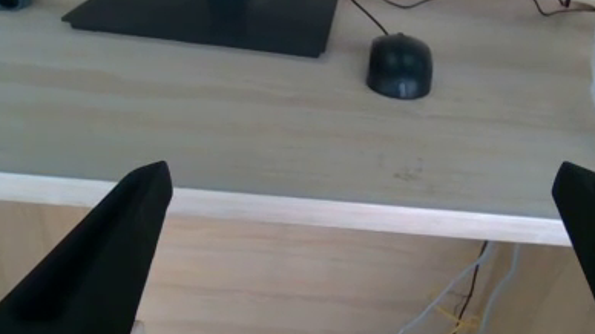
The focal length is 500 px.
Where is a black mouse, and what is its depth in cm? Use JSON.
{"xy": [399, 71], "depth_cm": 39.0}
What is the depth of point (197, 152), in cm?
30.1
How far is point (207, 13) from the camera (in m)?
0.484
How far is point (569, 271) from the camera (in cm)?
72.2
